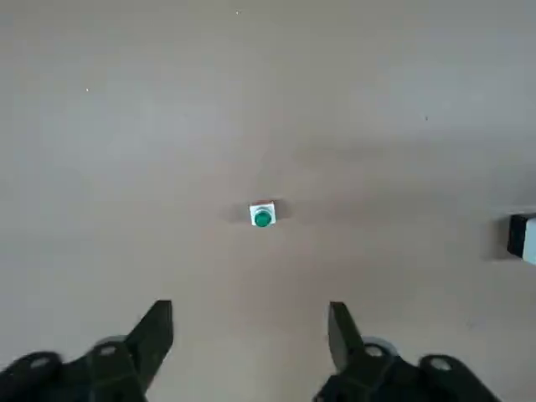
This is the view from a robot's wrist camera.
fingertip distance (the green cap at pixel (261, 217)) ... 32.0 cm
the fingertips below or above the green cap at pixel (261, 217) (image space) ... below
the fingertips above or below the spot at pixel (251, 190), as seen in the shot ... below
